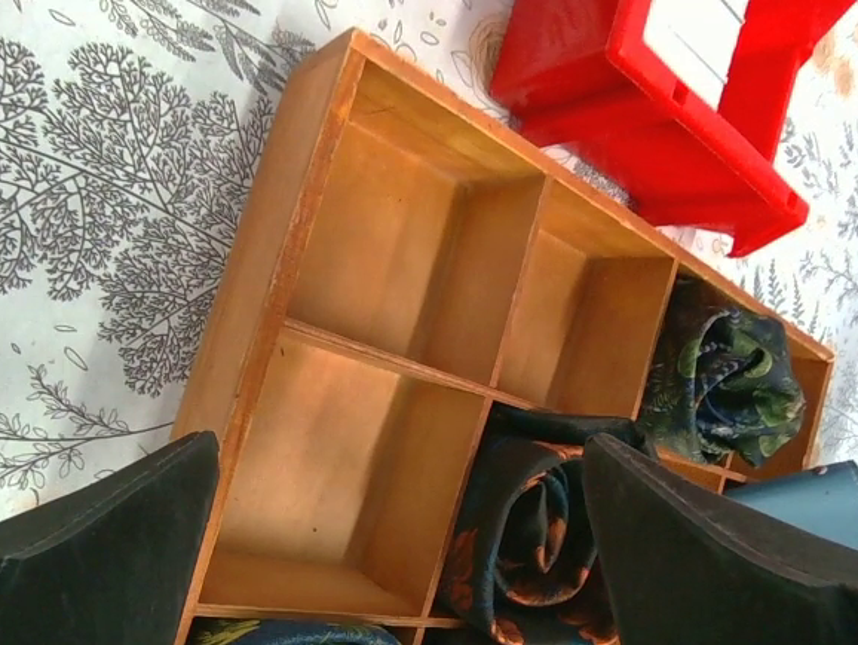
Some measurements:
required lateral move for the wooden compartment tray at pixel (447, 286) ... Right
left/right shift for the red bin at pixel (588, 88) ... Right 0.069 m
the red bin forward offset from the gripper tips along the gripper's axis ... 0.152 m
